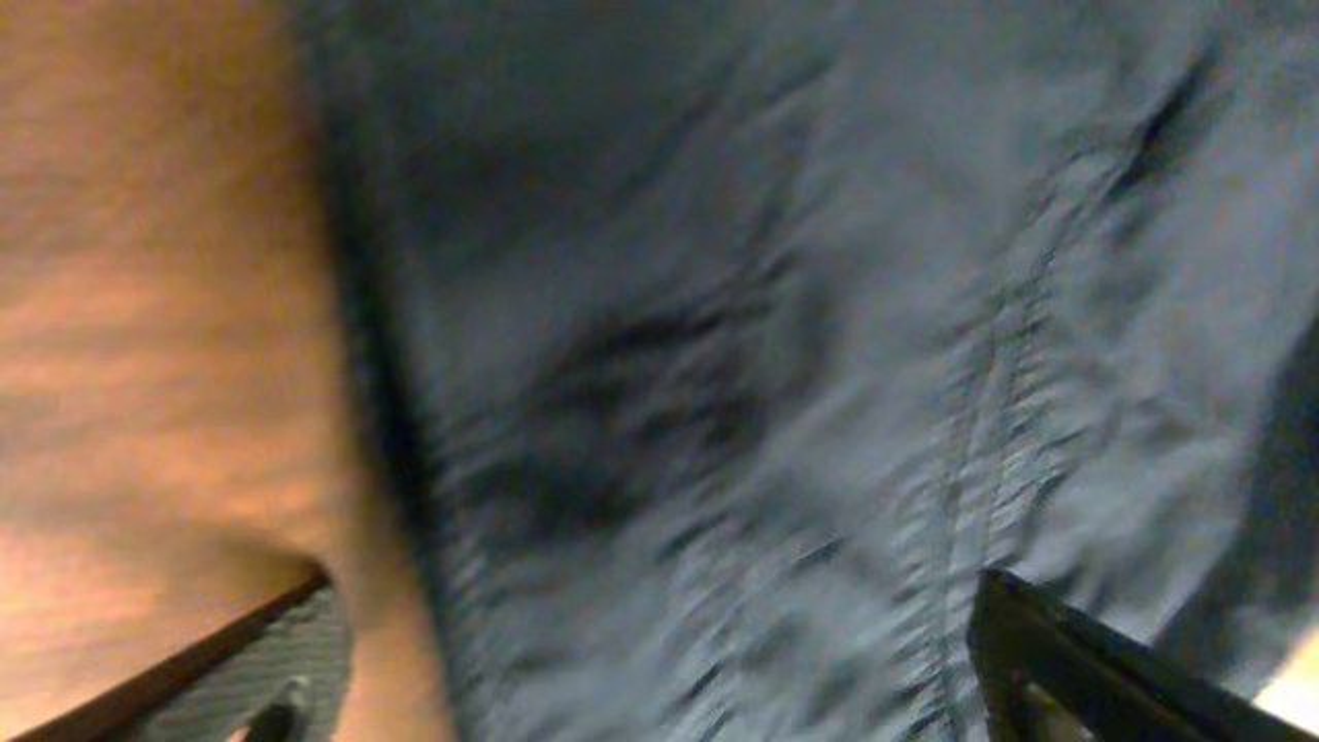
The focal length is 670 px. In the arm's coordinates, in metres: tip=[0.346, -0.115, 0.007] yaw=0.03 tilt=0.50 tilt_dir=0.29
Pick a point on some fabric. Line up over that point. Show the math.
Fabric: pixel (831, 277)
Going straight down, the gripper lands at: (591, 527)
Gap right in the picture ≈ 0.048 m
Gap up in the picture ≈ 0.040 m
Picture right, in the arm's axes = (cos(yaw), sin(yaw)) = (cos(0.03), sin(0.03)) = (1.000, 0.030)
Picture up, in the arm's axes = (-sin(yaw), cos(yaw)) = (-0.030, 1.000)
Move = gap right * picture right + gap up * picture up = 0.048 * (1.000, 0.030) + 0.040 * (-0.030, 1.000) = (0.047, 0.041) m
Target = tip + move = (0.346, -0.115) + (0.047, 0.041) = (0.393, -0.074) m
Distance to move = sqrt(0.047^2 + 0.041^2) = 0.062 m
Lined up to begin with (within 0.02 m)? 0.062 >= 0.02, so no
